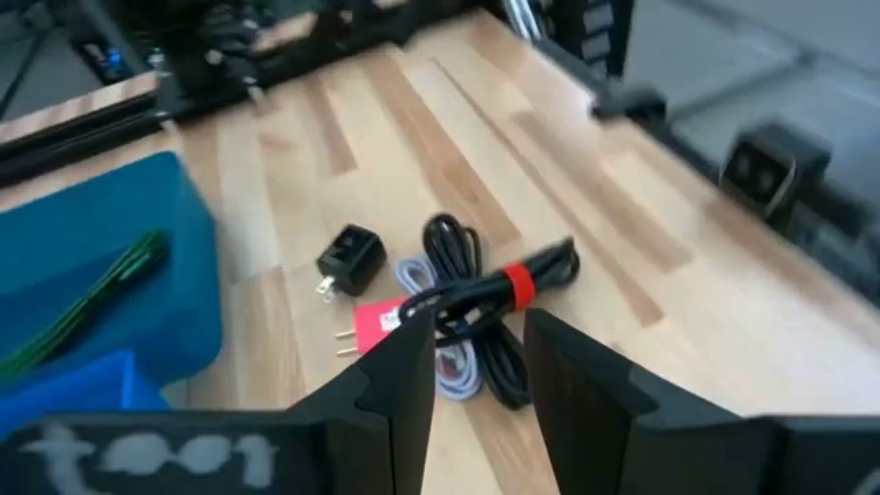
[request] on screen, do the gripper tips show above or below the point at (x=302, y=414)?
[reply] Above.
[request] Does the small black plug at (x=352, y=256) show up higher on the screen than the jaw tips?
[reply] Yes.
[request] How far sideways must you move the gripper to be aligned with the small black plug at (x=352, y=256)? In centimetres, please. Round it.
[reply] Left 7 cm.
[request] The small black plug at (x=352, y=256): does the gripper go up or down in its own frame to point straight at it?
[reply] Down.
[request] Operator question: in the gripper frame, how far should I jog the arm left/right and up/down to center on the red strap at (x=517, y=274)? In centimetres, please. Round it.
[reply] Right 3 cm; down 4 cm.
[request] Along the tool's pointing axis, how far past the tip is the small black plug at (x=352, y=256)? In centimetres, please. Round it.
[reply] 19 cm.
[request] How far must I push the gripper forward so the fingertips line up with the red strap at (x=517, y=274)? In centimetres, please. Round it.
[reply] 14 cm.
